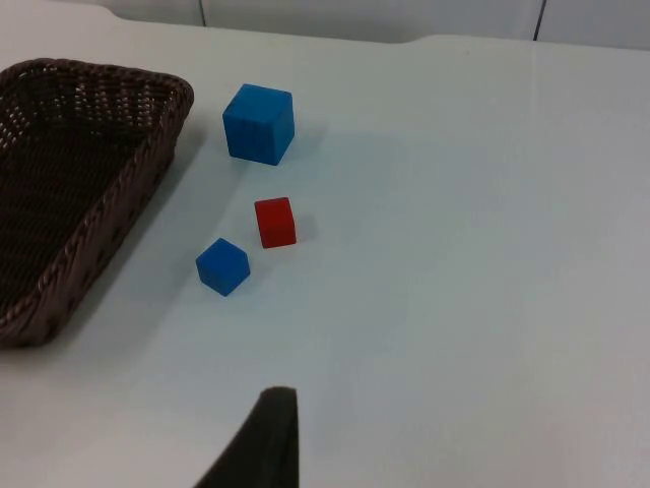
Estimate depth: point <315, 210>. Approx. 553 mm.
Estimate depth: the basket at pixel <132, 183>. Approx. 505 mm.
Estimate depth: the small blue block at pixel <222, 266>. Approx. 477 mm.
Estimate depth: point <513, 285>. Approx. 488 mm.
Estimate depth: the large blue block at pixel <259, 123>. Approx. 559 mm.
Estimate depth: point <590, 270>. Approx. 494 mm.
